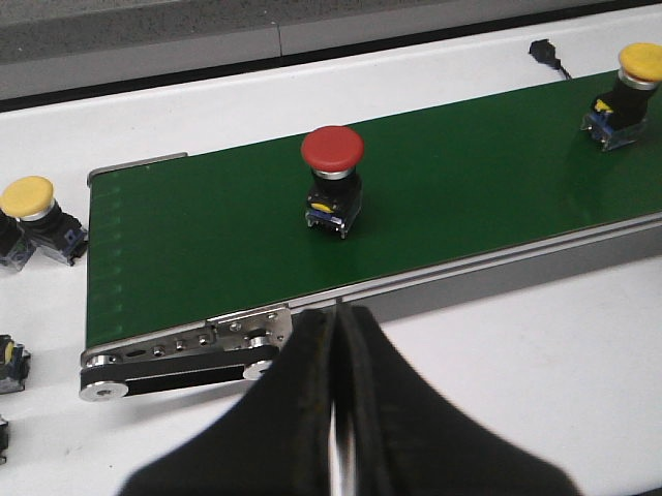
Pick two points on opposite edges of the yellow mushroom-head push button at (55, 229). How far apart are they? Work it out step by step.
Real size: about 7.7 cm
Opposite edges: (15, 183), (79, 256)
Apparent size = sqrt((79 - 15)^2 + (256 - 183)^2) = 97 px
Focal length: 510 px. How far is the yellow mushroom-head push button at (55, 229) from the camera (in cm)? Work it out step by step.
Distance from the camera = focal length * real size / apparent size = 510 * 7.7 / 97 = 40.5 cm
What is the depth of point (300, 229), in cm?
36.3
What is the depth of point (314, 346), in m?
0.098
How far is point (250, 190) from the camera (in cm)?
38.6
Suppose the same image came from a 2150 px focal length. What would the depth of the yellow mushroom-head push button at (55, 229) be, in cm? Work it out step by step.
Distance from the camera = focal length * real size / apparent size = 2150 * 7.7 / 97 = 170.7 cm
